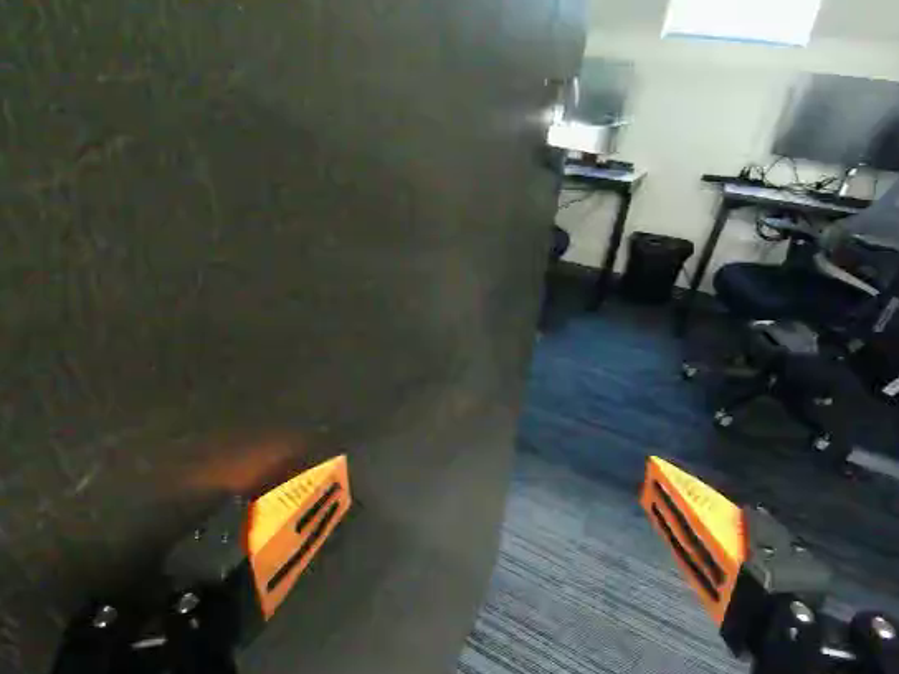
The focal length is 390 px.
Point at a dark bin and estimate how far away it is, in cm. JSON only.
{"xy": [656, 265], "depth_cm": 253.6}
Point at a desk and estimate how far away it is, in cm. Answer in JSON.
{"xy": [779, 195], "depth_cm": 198.8}
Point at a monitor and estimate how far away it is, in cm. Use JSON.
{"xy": [835, 126], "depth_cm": 192.6}
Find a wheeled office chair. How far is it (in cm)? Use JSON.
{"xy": [853, 265], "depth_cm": 143.7}
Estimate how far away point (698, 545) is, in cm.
13.7
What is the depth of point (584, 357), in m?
2.029
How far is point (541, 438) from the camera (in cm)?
149.9
